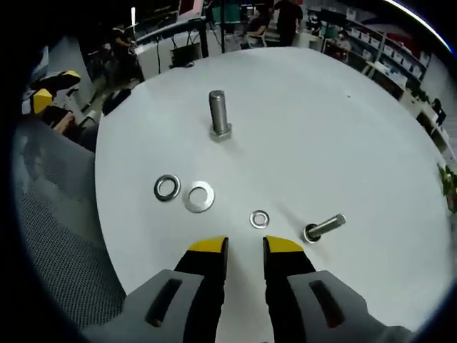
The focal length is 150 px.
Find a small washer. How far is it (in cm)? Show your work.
Location: (259, 218)
Edge pixels: (249, 219), (269, 219)
Span in pixels = 269 - 249 = 20 px
Physical span ~ 2.0 cm
Depth = focal length * physical span / span in pixels = 150 * 2.0 / 20 = 15.0 cm
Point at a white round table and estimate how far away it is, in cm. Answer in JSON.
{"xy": [343, 128], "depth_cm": 22.4}
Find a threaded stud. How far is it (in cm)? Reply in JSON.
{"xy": [218, 114], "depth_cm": 17.3}
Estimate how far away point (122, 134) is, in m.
0.229
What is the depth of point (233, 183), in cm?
16.9
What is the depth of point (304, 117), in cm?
23.5
